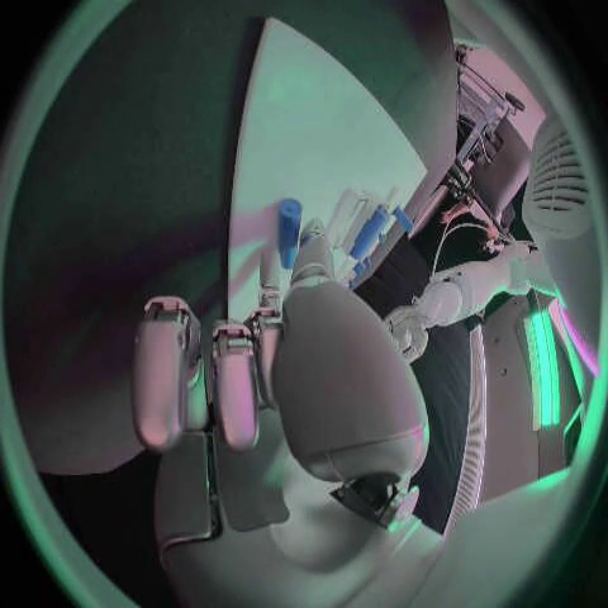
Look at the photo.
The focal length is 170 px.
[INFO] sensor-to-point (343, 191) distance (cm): 14.0
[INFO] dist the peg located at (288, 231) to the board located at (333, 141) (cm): 5.9
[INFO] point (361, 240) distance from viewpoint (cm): 19.9
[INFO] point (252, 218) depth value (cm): 9.7
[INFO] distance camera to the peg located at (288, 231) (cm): 10.2
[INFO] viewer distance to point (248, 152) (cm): 6.7
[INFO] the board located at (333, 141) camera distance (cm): 9.1
